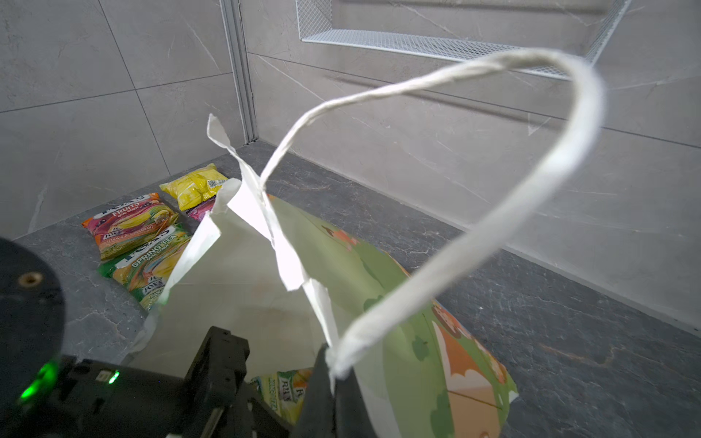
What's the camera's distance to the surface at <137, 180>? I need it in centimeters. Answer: Around 65.2 centimeters
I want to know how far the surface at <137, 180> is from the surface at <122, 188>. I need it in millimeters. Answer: Around 38 millimeters
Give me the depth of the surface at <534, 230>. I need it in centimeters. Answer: Around 46.6 centimeters
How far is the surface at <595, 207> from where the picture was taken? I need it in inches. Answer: Around 15.7 inches
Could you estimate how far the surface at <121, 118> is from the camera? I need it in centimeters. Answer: Around 57.6 centimeters
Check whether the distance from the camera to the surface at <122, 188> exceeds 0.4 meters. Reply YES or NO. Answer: YES
